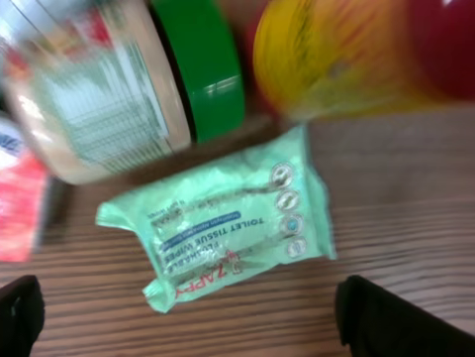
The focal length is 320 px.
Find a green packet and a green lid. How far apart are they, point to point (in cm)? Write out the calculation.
Green packet: at (229, 219), depth ≈ 17.6 cm
Green lid: at (194, 24), depth ≈ 12.2 cm
Offset across the image ≈ 8.3 cm
Depth offset = 17.6 - 12.2 = 5.4 cm
Total distance = sqrt(offset across the image^2 + depth offset^2) = sqrt(8.3^2 + 5.4^2) = 9.9 cm
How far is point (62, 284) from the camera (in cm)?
19.9
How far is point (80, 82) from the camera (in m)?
0.114
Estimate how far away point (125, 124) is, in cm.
11.9
